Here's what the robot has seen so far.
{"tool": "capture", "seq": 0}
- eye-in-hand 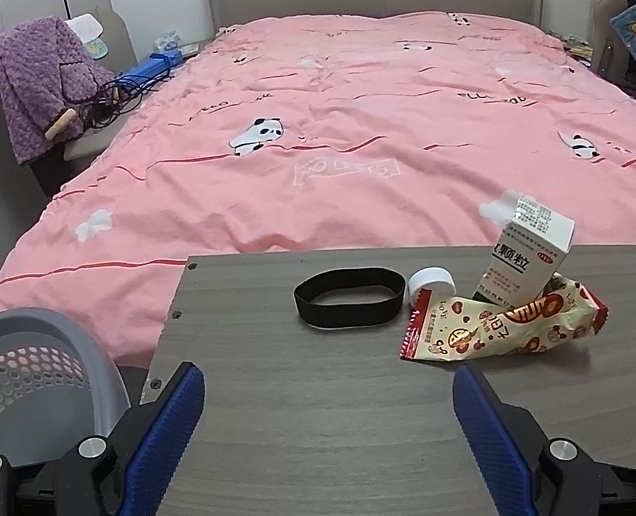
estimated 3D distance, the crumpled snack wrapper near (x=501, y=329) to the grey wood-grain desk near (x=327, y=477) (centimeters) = 13
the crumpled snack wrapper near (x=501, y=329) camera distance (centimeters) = 20
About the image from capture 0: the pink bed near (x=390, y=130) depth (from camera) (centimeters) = 59
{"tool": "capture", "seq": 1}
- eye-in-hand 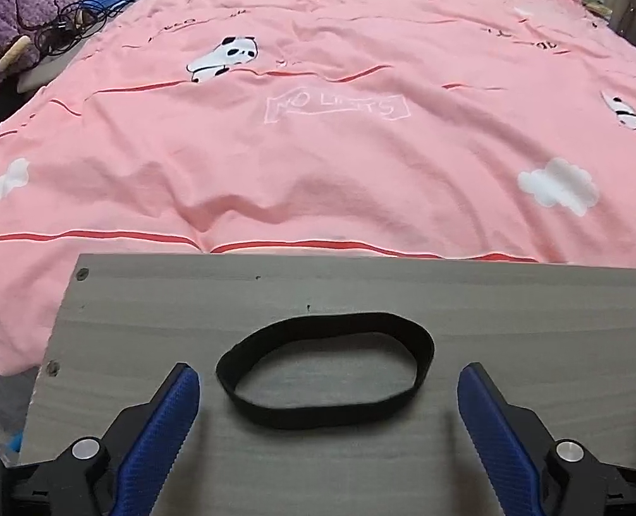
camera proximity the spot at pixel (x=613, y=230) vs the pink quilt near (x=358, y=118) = spot at pixel (x=613, y=230)
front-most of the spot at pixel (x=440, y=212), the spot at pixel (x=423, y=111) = spot at pixel (x=440, y=212)
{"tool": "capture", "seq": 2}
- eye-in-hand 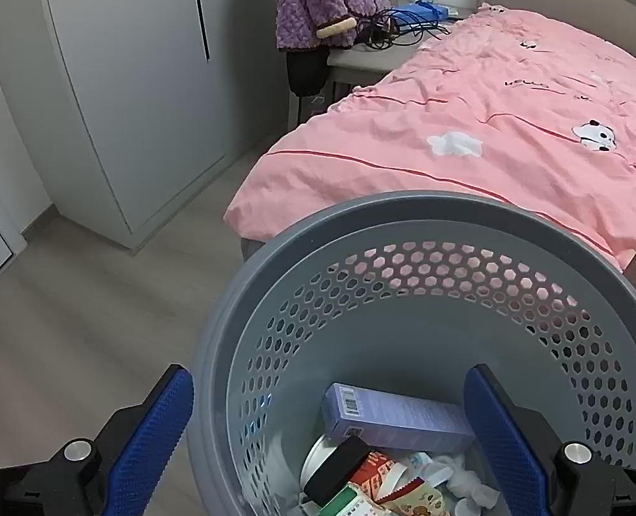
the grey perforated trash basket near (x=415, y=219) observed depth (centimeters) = 26
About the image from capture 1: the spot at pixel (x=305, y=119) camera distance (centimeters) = 36
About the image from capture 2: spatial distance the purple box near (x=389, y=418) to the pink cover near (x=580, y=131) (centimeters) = 56
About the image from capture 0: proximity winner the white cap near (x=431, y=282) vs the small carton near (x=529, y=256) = small carton
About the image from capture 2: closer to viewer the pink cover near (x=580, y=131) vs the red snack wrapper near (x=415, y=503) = red snack wrapper
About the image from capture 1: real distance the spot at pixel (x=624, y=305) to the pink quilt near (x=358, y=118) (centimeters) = 28
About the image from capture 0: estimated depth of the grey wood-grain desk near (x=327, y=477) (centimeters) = 18
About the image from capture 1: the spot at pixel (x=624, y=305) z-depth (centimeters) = 15
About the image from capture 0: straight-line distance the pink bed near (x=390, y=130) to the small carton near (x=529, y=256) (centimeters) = 45
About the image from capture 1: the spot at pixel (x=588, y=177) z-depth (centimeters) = 28
